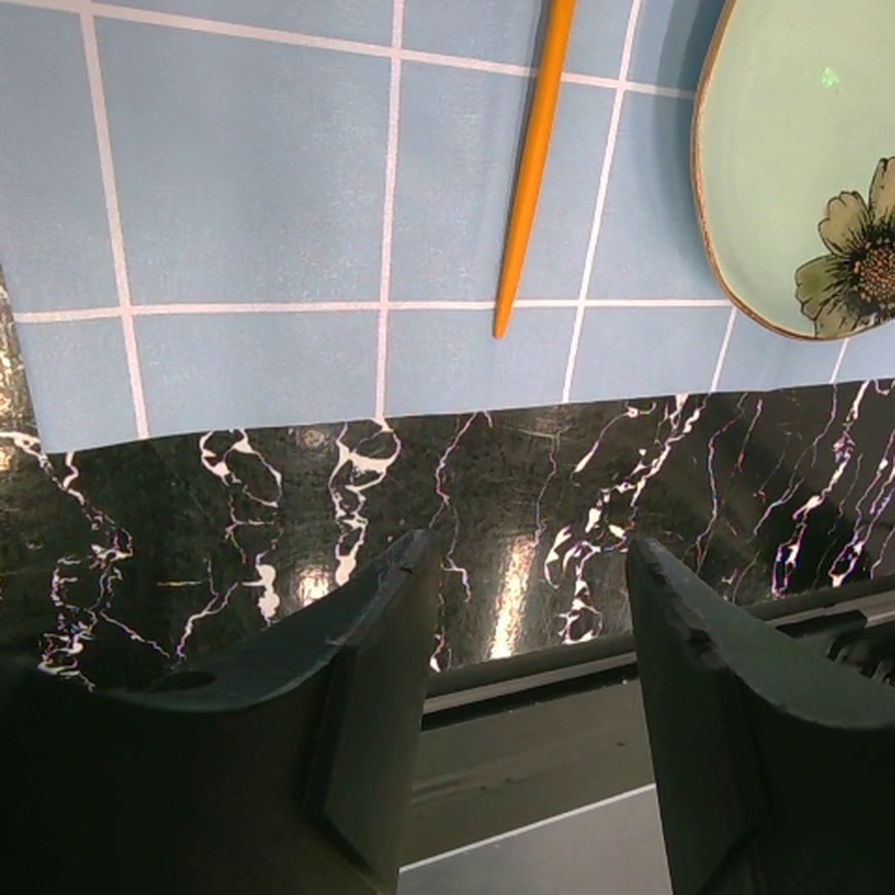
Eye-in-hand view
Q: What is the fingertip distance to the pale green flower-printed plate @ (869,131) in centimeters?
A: 26.6 cm
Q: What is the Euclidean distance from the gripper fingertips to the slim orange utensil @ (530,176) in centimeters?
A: 15.9 cm
